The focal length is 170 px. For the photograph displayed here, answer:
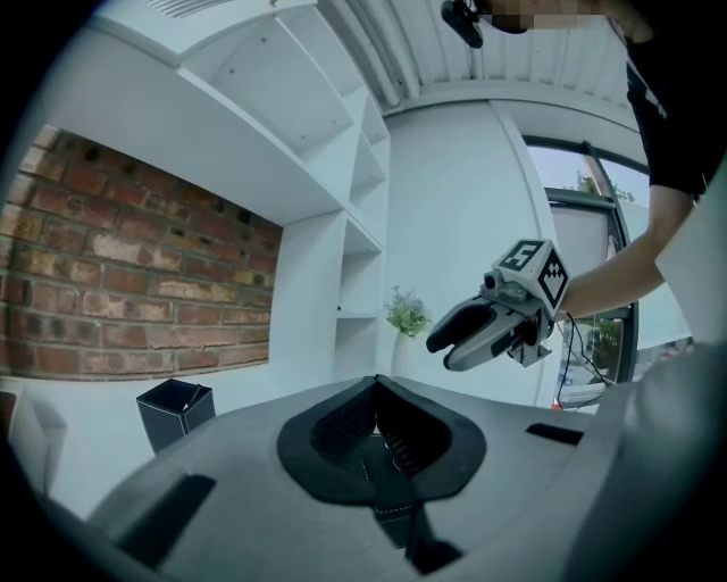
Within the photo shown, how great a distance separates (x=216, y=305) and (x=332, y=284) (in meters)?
0.326

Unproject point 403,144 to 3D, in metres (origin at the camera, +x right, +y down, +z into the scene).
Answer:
(0.275, -1.090, 1.035)

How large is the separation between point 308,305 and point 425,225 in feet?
2.590

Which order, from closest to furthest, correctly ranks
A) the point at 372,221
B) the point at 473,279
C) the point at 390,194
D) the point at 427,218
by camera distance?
the point at 372,221
the point at 473,279
the point at 427,218
the point at 390,194

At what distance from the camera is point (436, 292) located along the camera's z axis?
82.4cm

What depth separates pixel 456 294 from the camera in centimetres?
78.3

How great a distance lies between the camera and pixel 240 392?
0.330 m

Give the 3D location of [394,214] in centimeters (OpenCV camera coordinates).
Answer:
(17.0, -46.9, 98.6)

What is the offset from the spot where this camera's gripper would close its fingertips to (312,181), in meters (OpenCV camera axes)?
(-0.113, -0.268, 0.184)

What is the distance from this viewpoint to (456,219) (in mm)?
826

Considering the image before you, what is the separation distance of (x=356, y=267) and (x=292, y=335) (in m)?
0.353

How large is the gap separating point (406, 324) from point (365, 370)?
258mm

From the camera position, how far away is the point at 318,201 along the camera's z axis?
362 mm

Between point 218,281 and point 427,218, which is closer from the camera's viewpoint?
point 218,281

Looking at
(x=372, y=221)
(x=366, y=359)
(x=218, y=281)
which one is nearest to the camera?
(x=218, y=281)

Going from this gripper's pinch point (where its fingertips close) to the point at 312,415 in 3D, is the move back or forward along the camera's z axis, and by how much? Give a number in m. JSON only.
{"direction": "back", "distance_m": 0.050}

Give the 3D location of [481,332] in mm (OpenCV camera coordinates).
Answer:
(128, 46, 169)

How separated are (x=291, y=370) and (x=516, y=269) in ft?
1.634

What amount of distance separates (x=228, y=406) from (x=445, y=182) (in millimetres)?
1344

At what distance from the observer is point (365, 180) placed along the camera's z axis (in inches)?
26.26

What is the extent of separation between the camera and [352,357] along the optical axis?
0.618 m

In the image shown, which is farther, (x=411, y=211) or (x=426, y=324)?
(x=411, y=211)

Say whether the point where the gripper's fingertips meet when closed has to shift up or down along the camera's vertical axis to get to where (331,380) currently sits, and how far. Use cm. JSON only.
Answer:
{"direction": "down", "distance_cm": 14.9}

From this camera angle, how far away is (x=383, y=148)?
70.0cm

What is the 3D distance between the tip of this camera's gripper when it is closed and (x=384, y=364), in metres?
0.565

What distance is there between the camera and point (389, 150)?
0.704 meters

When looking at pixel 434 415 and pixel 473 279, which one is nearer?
pixel 434 415
